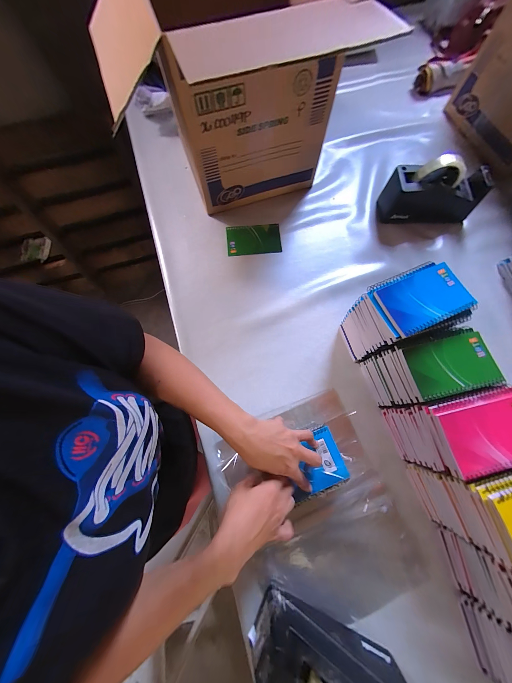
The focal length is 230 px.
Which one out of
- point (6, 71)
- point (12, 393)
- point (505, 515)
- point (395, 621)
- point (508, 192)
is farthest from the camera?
point (6, 71)

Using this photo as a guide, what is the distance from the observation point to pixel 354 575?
0.37 m

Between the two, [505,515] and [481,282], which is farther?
[481,282]

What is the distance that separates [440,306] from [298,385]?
10.48 inches

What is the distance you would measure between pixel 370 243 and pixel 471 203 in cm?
22.1

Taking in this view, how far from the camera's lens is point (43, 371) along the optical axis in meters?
0.18

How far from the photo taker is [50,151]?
939 mm

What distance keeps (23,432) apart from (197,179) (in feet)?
1.77

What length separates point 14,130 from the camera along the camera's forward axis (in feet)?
2.90

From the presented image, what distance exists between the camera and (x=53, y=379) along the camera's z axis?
0.18 meters

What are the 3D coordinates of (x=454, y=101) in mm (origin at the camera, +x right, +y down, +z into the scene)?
(526, -635, 609)

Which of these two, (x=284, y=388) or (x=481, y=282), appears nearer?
(x=284, y=388)

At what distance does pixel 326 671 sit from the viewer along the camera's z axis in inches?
11.20

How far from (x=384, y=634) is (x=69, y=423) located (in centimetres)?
54.2

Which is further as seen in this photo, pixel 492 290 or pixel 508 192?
pixel 508 192

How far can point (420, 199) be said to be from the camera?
501 mm

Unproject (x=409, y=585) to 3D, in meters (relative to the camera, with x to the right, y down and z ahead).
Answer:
(0.244, 0.388, 0.365)

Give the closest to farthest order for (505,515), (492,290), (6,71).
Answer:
(505,515), (492,290), (6,71)

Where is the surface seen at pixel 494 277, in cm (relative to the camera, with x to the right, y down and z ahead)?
(54.2, -14.4, 52.1)

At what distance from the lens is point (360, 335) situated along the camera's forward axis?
0.43 meters

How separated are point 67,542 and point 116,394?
0.372ft

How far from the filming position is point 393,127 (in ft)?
2.09

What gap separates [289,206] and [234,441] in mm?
594
